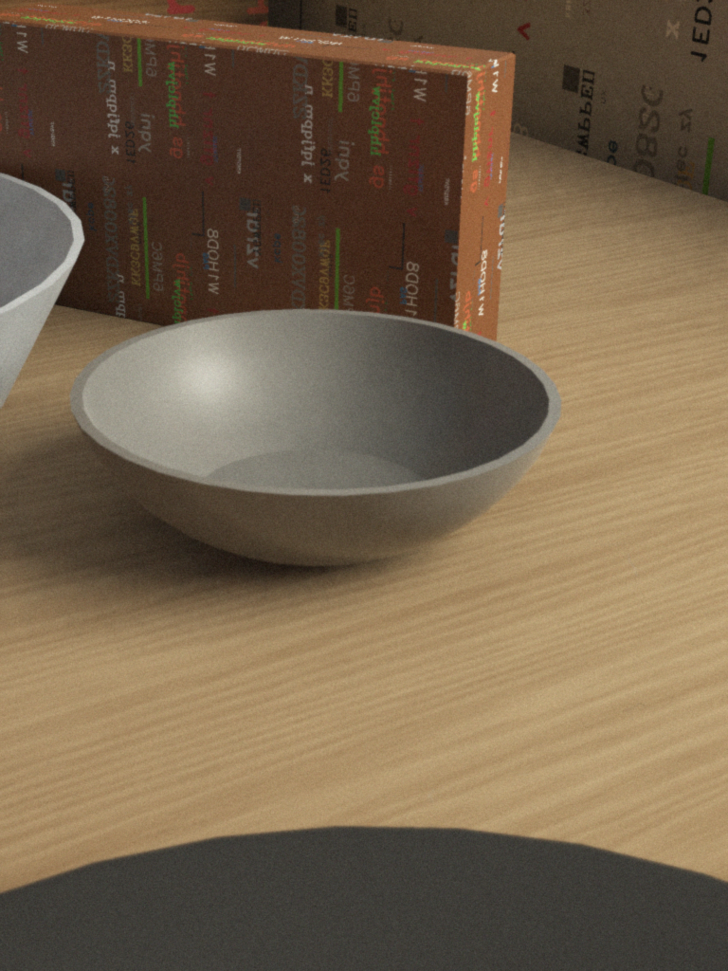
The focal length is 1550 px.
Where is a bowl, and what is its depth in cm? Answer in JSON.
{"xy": [315, 430], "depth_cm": 42.6}
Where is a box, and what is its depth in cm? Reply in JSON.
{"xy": [261, 165], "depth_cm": 48.0}
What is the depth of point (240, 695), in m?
0.320
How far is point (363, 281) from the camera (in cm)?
48.0
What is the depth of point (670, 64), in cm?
69.7
